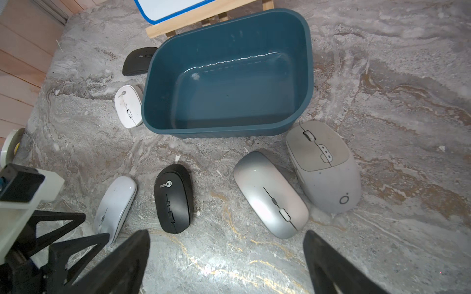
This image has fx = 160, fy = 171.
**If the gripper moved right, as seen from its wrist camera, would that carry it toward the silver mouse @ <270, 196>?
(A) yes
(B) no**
(A)

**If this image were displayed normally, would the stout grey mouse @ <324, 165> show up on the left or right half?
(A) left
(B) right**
(B)

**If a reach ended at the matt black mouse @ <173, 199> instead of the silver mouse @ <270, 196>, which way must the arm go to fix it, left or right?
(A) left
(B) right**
(B)

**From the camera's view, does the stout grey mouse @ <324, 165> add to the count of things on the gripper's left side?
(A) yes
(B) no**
(B)

